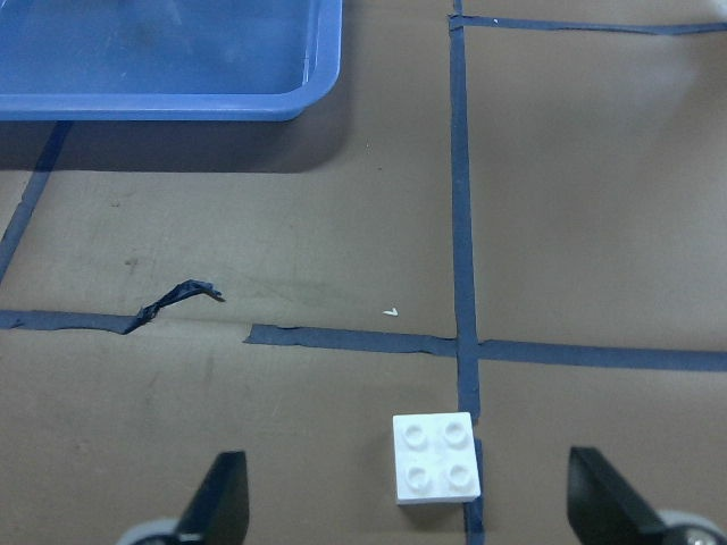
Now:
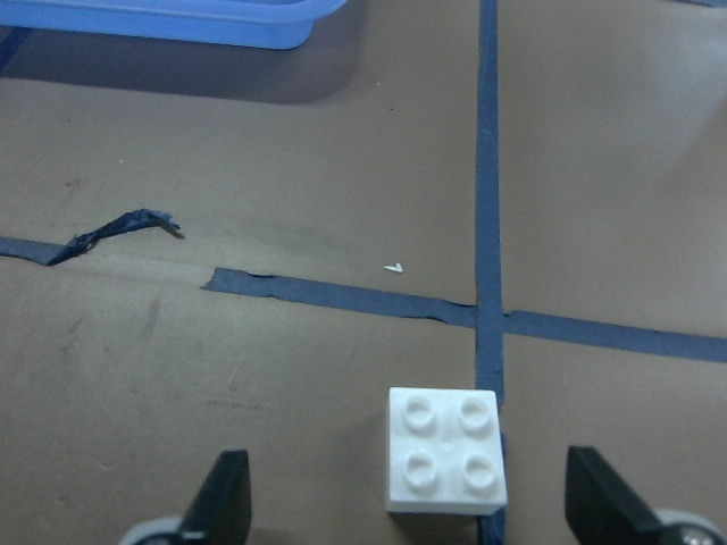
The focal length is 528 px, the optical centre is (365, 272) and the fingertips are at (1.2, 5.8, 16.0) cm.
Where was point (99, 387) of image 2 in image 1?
[177, 428]
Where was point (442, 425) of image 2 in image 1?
[432, 442]
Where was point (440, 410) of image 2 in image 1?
[430, 431]
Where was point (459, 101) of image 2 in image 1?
[436, 155]
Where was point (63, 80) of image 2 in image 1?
[107, 168]
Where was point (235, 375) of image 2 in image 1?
[277, 410]
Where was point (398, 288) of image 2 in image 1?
[395, 329]
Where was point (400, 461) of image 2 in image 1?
[403, 470]
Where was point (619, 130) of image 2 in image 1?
[573, 168]
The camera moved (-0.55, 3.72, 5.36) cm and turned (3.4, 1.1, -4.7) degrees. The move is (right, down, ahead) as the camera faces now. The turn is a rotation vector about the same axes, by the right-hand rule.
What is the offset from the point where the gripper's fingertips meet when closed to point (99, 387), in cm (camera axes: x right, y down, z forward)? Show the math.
Same point in image 1: (177, 428)
Lens distortion: small
With the camera's turn undone = (177, 428) rotated by (-3.4, -1.1, 4.7) degrees = (148, 447)
Disparity in y = 447 - 387 = 60 px
Pixels from centre = 447 - 272 = 175 px
Depth = (focal length * move down - pixels from centre * move ahead) / disparity = (528 * 3.72 - 175 * 5.36) / 60 = (1964.16 - 938) / 60 = 1026.16 / 60 = 17.1 cm
Right of the camera = (x - centre x) * depth / focal length = (99 - 365) * 17.1 / 528 = -8.6 cm
Down from the camera = (y - centre y) * depth / focal length = (387 - 272) * 17.1 / 528 = 3.7 cm
Offset = (right, down, depth) - fingertips = (-8.6, 3.7, 17.1) - (1.2, 5.8, 16.0) = (-9.8, -2.1, 1.1) cm
Would the fingertips close on that exact spot? no
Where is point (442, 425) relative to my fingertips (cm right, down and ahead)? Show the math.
Same point in image 1: (432, 442)
Lens distortion: small
With the camera's turn undone = (432, 442) rotated by (-3.4, -1.1, 4.7) degrees = (407, 482)
Disparity in y = 482 - 425 = 57 px
Pixels from centre = 482 - 272 = 210 px
Depth = (focal length * move down - pixels from centre * move ahead) / disparity = (528 * 3.72 - 210 * 5.36) / 57 = (1964.16 - 1125.6) / 57 = 838.56 / 57 = 14.7 cm
Right of the camera = (x - centre x) * depth / focal length = (442 - 365) * 14.7 / 528 = 2.1 cm
Down from the camera = (y - centre y) * depth / focal length = (425 - 272) * 14.7 / 528 = 4.3 cm
Offset = (right, down, depth) - fingertips = (2.1, 4.3, 14.7) - (1.2, 5.8, 16.0) = (0.9, -1.5, -1.3) cm
Would the fingertips close on that exact spot? maybe
